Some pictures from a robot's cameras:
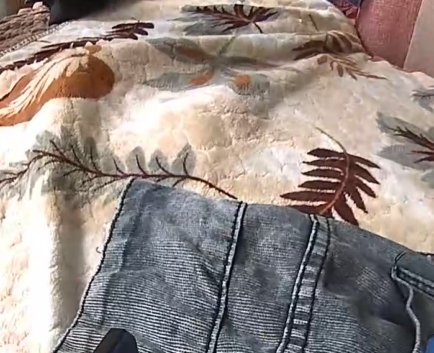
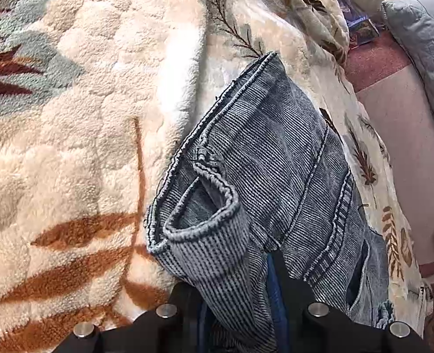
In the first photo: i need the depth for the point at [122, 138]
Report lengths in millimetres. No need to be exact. Its depth is about 300 millimeters.
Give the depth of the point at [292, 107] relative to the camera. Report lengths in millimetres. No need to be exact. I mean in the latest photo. Somewhere near 165 millimeters.
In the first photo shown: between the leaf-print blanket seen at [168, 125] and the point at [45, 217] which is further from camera Farther: the leaf-print blanket seen at [168, 125]
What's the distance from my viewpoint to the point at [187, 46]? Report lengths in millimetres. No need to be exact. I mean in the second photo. Around 145 millimeters.
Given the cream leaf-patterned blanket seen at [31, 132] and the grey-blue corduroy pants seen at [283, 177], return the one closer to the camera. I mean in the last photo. That's the cream leaf-patterned blanket.
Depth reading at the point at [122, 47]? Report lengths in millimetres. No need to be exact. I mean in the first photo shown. The camera is 368 millimeters from the point at [122, 47].
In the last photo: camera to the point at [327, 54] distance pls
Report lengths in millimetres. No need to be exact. Around 396 millimeters.
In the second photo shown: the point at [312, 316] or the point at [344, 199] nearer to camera It's the point at [312, 316].
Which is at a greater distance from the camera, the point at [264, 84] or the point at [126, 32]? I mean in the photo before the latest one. It would be the point at [126, 32].
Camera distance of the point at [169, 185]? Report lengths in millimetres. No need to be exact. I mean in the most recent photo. About 109 millimeters from the camera.
